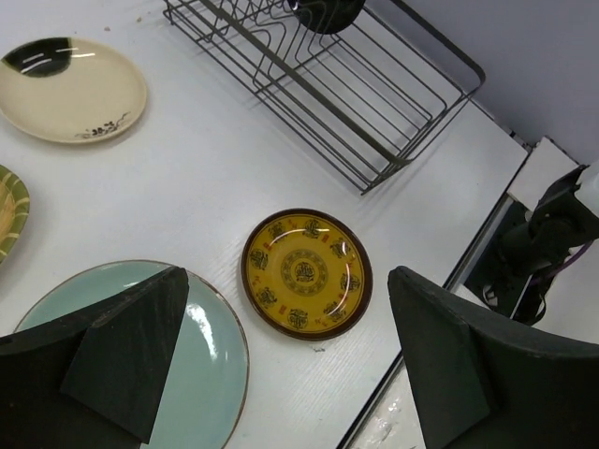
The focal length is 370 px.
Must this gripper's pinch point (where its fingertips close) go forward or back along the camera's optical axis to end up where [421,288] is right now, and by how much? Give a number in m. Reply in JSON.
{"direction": "back", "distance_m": 0.036}

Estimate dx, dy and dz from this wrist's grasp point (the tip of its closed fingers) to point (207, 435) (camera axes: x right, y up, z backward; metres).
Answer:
(-0.076, -0.161, -0.163)

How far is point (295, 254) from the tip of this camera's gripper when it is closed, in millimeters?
270

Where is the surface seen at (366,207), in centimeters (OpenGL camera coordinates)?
(8.5, 3.0, -48.3)

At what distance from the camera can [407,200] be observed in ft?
1.674

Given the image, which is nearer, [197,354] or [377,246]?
[197,354]

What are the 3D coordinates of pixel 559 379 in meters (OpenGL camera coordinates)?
(0.037, -0.022, -0.052)

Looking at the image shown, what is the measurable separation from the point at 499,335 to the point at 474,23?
730mm

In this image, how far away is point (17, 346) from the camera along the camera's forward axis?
0.224 feet

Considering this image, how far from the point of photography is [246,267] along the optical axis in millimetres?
385

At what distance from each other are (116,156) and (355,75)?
0.382 m

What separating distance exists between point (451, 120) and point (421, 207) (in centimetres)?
19.3

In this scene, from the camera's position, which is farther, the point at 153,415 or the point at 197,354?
the point at 197,354

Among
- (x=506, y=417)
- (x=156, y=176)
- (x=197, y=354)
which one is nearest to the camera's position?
(x=506, y=417)

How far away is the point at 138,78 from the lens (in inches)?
17.64

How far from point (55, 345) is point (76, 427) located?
0.066 ft

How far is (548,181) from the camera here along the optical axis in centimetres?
62.1

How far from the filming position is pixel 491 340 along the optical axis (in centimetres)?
7.2

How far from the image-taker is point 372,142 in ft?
1.253

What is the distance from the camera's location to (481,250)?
513 millimetres

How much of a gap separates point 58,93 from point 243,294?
12.27 inches

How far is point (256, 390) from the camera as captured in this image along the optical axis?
350 millimetres

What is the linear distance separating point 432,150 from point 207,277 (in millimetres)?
398

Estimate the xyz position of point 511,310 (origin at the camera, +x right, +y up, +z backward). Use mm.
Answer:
(277, -106, -481)

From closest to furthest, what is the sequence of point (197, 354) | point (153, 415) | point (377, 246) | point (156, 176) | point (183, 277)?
point (153, 415), point (183, 277), point (197, 354), point (156, 176), point (377, 246)

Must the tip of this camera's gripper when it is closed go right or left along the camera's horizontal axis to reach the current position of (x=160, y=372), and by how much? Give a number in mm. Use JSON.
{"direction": "left", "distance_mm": 42}
